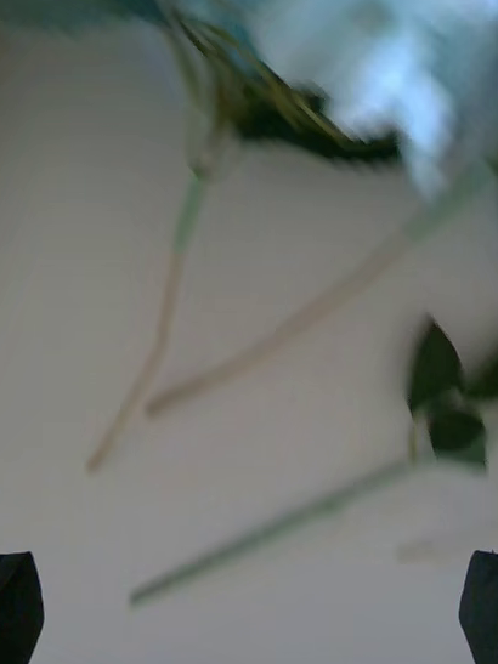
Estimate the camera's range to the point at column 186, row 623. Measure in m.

0.308 m from the camera.

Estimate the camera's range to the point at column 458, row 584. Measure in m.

0.324 m from the camera.

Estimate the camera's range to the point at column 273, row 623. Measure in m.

0.317 m from the camera.

